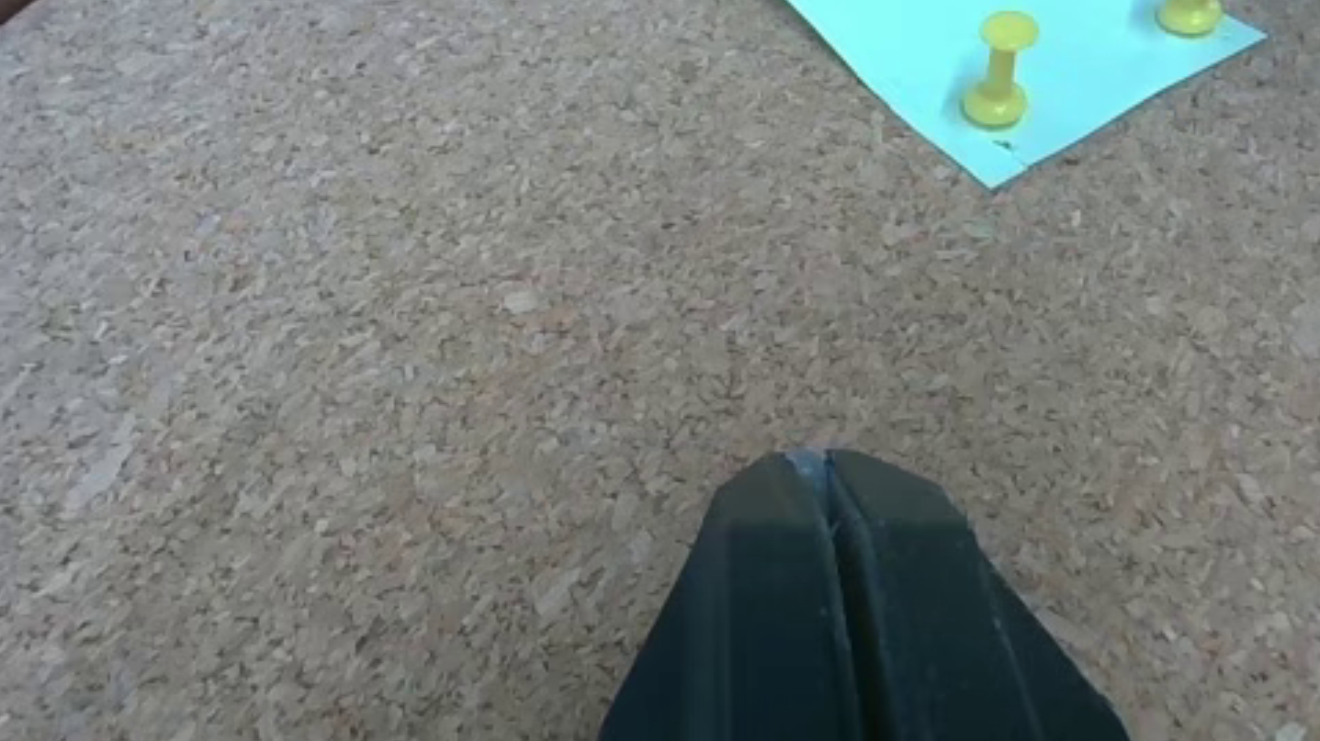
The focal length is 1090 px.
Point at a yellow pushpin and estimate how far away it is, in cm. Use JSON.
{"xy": [996, 97], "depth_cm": 13.3}
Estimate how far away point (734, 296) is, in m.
0.120
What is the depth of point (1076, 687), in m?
0.070
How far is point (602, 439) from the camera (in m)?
0.109
